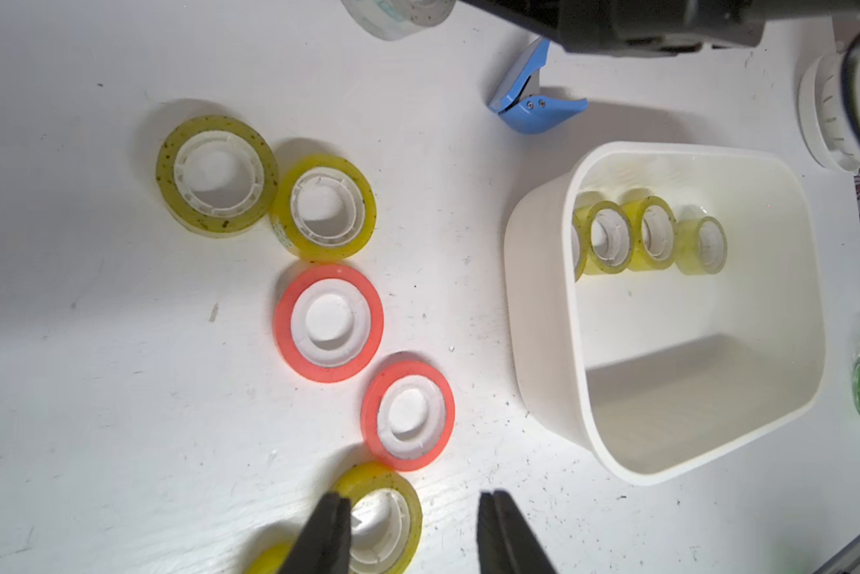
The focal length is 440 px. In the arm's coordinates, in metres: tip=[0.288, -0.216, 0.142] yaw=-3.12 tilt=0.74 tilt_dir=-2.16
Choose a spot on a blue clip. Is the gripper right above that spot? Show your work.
Blue clip: pixel (527, 110)
Spot straight below the gripper: (292, 404)
Gap right in the picture ≈ 0.127 m
Gap up in the picture ≈ 0.151 m
Picture right, in the arm's axes = (cos(yaw), sin(yaw)) = (cos(-3.12), sin(-3.12)) = (-1.000, -0.022)
Picture up, in the arm's axes = (-sin(yaw), cos(yaw)) = (0.022, -1.000)
Move = gap right × picture right + gap up × picture up = 0.127 × (-1.000, -0.022) + 0.151 × (0.022, -1.000) = (-0.124, -0.154) m
Target = tip + move = (0.288, -0.216) + (-0.124, -0.154) = (0.164, -0.370) m
Length of the move = √((-0.124)² + (-0.154)²) = 0.198 m
Lined up (within 0.02 m)? 0.198 ≥ 0.02, so no
